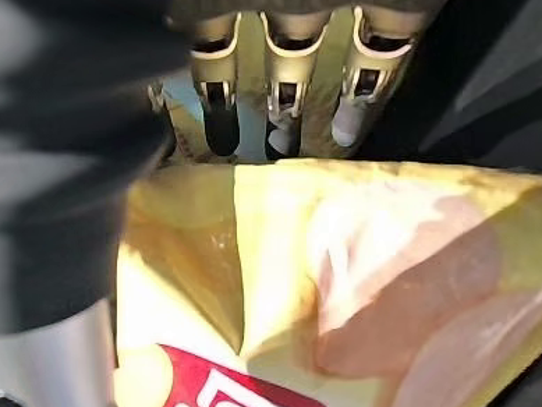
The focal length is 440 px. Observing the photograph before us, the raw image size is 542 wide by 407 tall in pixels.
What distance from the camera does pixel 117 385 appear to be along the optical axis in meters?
0.126

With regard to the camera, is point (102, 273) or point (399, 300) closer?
point (102, 273)

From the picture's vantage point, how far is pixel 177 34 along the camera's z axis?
6.2 cm

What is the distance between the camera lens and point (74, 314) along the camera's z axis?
6.6cm

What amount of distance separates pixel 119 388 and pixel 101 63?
4.20 inches

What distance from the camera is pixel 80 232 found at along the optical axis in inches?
2.39

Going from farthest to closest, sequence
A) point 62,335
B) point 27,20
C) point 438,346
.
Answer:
point 438,346 → point 62,335 → point 27,20

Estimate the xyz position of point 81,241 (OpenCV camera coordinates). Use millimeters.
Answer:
(-28, 6, 62)

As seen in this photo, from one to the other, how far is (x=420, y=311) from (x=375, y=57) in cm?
6.9

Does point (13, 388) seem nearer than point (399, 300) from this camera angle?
Yes

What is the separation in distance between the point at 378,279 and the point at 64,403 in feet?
0.285

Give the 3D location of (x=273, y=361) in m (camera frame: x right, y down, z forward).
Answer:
(0.001, 0.045, 0.123)

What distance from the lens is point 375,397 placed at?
124 millimetres

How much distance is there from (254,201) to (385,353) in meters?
0.057

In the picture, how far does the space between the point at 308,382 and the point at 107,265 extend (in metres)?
0.078

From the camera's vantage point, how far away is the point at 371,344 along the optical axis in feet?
0.408

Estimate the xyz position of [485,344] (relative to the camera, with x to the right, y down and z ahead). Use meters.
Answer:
(0.059, 0.039, 0.126)

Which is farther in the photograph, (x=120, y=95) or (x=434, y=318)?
(x=434, y=318)

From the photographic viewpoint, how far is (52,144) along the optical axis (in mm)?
53

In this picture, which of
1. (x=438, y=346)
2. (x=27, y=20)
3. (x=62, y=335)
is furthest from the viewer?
(x=438, y=346)

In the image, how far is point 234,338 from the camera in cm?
12.3

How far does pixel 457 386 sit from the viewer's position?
12.6cm

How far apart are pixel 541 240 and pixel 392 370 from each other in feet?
0.172
